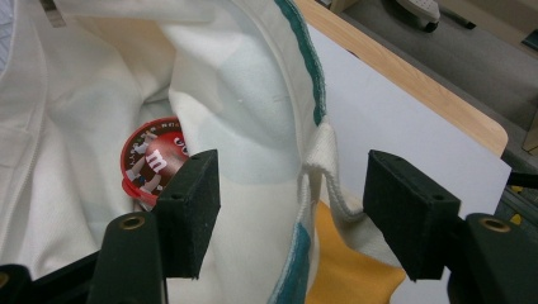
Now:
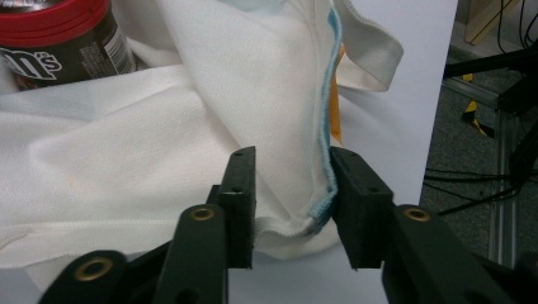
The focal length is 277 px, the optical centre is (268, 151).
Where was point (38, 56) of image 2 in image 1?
hidden
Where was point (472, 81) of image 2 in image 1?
[521, 193]
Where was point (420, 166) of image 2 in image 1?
out of view
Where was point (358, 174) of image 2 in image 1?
on the gripper
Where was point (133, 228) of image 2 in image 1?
out of view
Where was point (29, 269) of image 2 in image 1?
out of view
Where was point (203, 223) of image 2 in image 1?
on the gripper
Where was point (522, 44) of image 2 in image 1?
out of view
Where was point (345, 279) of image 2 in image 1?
out of view
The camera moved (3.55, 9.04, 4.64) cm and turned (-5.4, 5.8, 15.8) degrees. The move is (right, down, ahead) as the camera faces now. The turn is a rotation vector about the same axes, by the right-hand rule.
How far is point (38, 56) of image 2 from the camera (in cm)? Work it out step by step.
Same point in image 1: hidden, so can't triangulate
Estimated depth ~ 13.5 cm
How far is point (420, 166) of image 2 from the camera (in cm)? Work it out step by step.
Same point in image 1: out of view, so can't triangulate
Estimated depth ~ 19.5 cm
